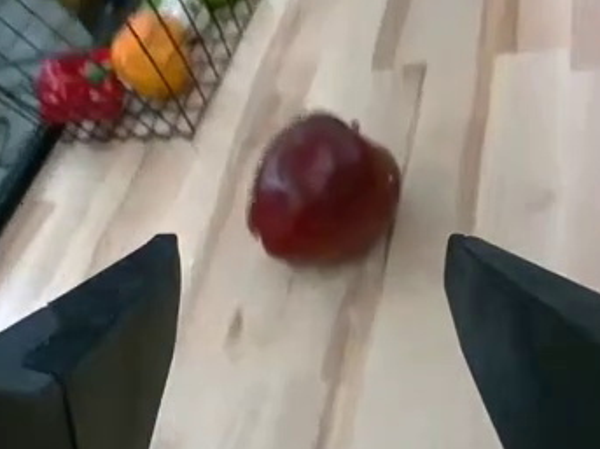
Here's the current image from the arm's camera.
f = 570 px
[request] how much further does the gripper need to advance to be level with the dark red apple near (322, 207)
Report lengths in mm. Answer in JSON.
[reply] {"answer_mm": 162}
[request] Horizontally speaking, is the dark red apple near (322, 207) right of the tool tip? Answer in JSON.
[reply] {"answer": true}
